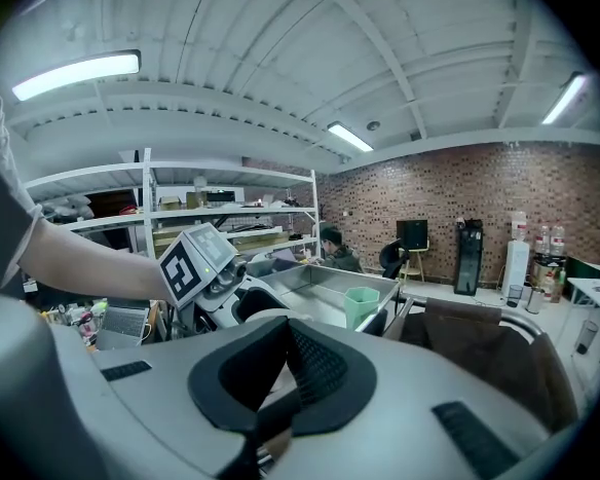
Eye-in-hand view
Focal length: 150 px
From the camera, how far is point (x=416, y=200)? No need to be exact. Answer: 2.6 m
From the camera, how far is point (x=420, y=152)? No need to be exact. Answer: 2.3 m
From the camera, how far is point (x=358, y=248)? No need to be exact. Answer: 3.6 m
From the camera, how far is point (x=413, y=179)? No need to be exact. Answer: 2.6 m
